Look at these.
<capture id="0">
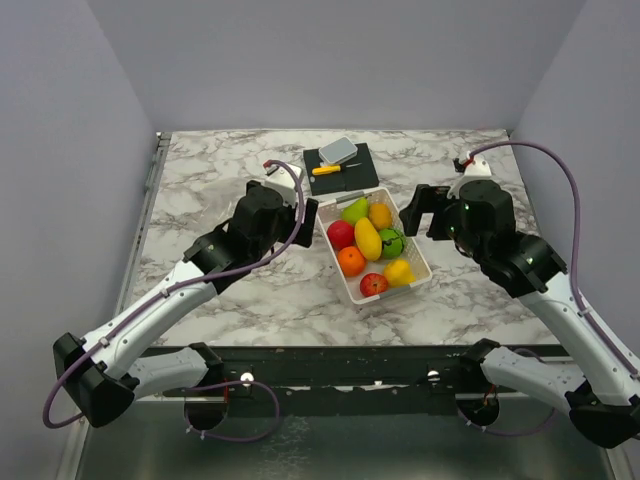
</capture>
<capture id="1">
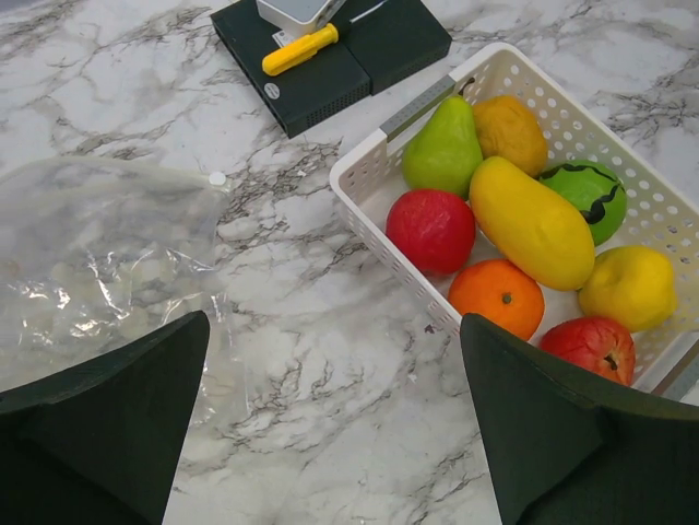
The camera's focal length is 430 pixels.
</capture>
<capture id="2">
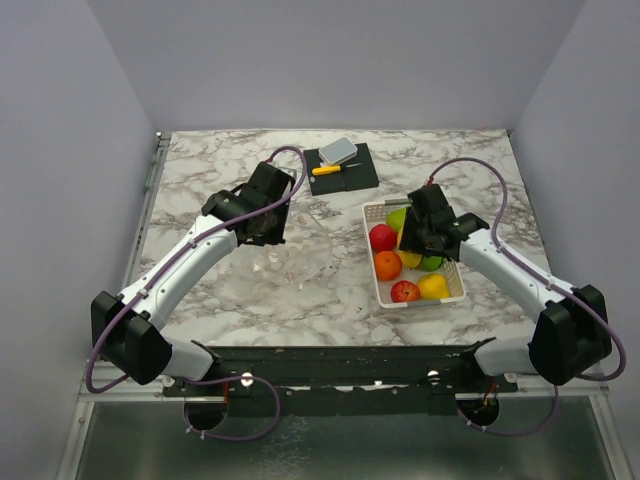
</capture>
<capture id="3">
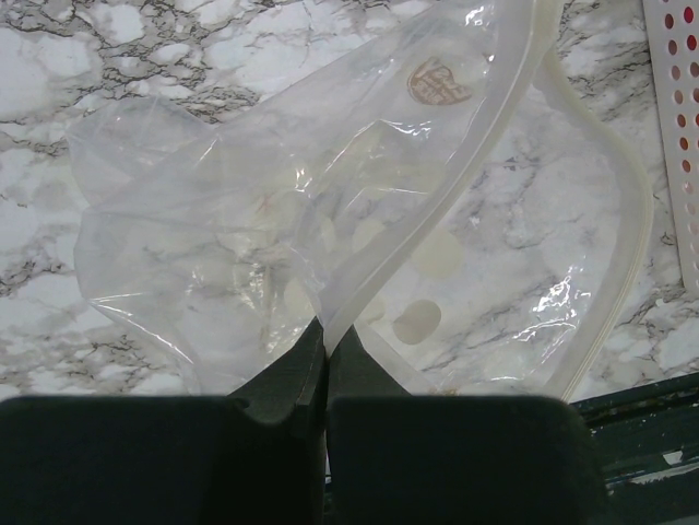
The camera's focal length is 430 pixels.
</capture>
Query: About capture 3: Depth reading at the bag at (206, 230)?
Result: 0.307m
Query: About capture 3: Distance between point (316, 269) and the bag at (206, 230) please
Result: 0.085m
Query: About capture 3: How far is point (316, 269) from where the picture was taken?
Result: 0.330m
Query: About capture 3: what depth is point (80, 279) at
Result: 0.315m
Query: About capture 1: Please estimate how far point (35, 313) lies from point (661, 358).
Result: 0.541m
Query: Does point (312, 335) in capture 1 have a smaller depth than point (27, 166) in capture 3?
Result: No
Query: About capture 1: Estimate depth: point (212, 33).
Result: 0.472m
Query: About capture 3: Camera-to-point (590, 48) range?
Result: 0.276m
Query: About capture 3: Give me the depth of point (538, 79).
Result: 0.286m
